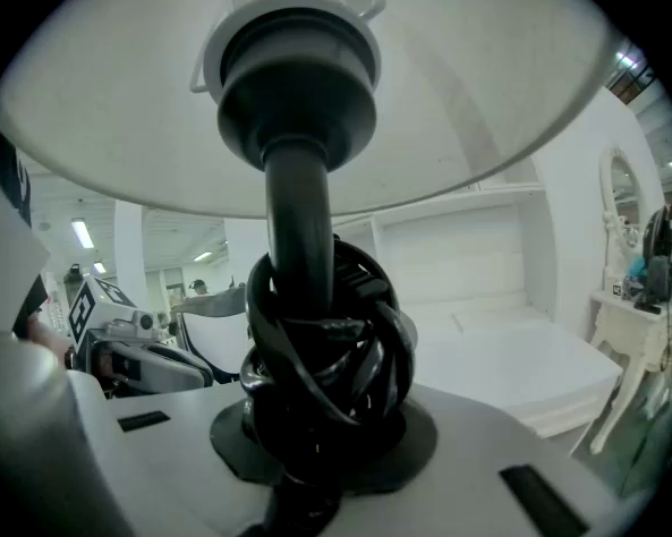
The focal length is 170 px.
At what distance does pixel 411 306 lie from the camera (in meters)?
0.824

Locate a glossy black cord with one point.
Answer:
(323, 359)

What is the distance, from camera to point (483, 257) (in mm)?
662

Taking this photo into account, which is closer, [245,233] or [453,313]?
[453,313]

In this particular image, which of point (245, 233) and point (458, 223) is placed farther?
point (245, 233)

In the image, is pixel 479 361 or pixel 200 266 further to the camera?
pixel 200 266

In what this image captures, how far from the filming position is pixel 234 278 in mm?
1507

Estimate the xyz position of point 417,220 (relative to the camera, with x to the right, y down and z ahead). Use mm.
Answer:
(400, -238, 787)

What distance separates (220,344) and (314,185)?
0.913 m

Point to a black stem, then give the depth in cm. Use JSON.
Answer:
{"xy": [299, 248], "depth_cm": 6.7}

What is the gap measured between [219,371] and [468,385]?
0.977 metres

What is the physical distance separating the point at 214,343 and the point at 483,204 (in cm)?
137.3

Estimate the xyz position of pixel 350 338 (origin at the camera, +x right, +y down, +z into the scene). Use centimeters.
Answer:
(0.6, 2.9, 6.9)

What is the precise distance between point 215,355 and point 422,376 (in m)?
0.869

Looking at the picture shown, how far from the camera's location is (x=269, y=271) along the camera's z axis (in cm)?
7.5

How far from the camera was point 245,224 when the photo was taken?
4.535 ft

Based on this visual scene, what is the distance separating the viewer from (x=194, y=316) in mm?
687

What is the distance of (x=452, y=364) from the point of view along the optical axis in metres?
0.415

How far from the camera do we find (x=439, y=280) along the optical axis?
29.96 inches
